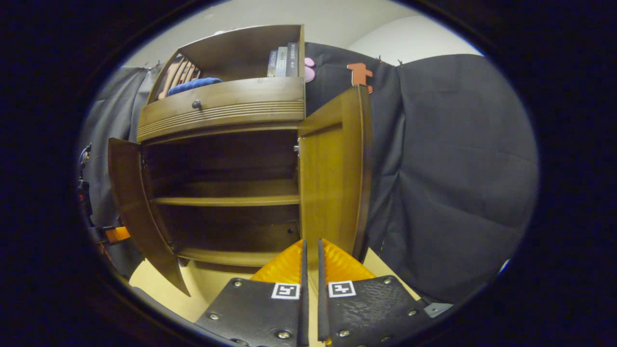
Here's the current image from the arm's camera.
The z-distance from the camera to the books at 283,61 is forty-three centimetres.
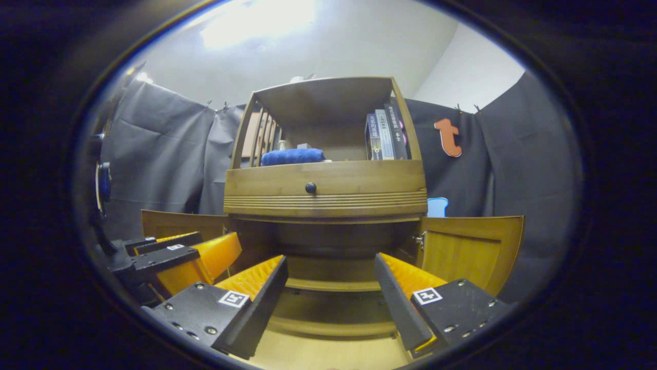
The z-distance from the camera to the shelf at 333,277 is forty-three centimetres.
